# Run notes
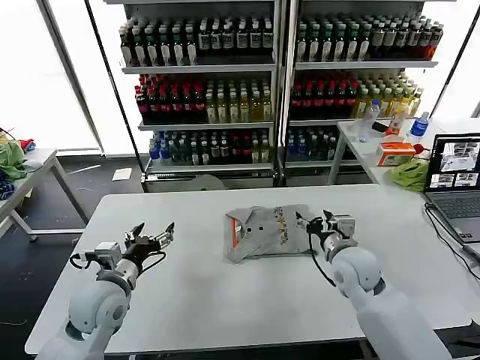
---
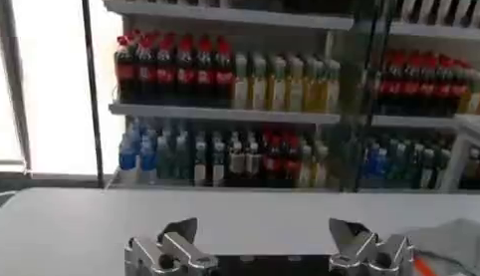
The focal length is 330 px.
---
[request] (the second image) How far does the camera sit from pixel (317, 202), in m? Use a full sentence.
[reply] Pixel (317, 202) is at a depth of 0.53 m.
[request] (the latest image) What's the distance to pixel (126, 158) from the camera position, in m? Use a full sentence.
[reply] The distance from the camera to pixel (126, 158) is 1.29 m.
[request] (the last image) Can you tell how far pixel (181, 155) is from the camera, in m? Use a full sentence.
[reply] The camera is separated from pixel (181, 155) by 1.31 m.
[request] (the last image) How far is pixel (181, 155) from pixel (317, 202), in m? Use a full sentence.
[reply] The estimated distance from pixel (317, 202) to pixel (181, 155) is 0.85 m.
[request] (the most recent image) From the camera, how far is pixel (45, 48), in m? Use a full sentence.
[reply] The estimated depth of pixel (45, 48) from the camera is 1.77 m.
